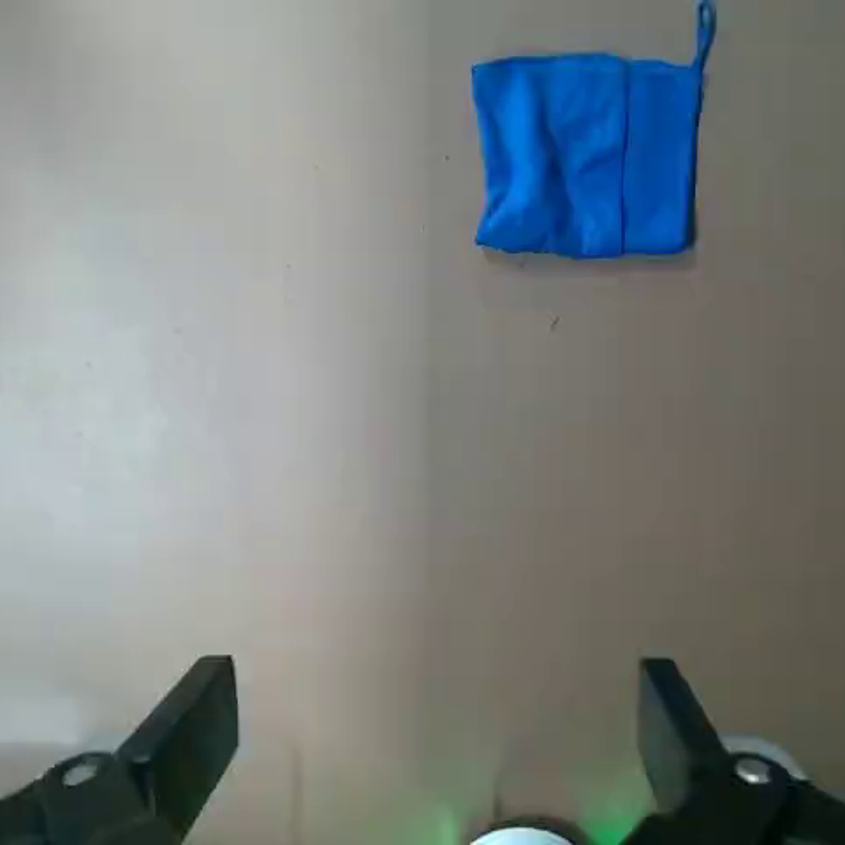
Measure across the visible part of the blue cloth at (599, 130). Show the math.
True size ≈ 16.6 cm
Endpoints: (480, 133), (695, 128)
Size in the image = √((695 - 480)² + (133 - 128)²) = 215 px
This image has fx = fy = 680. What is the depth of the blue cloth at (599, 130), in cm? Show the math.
Depth = focal length × true size / size in the image = 680 × 16.6 / 215 = 52.5 cm
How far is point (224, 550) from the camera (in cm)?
62.6
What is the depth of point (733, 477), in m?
0.598
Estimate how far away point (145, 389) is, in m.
0.591
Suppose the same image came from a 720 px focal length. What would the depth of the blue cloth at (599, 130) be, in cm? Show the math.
Depth = focal length × true size / size in the image = 720 × 16.6 / 215 = 55.6 cm
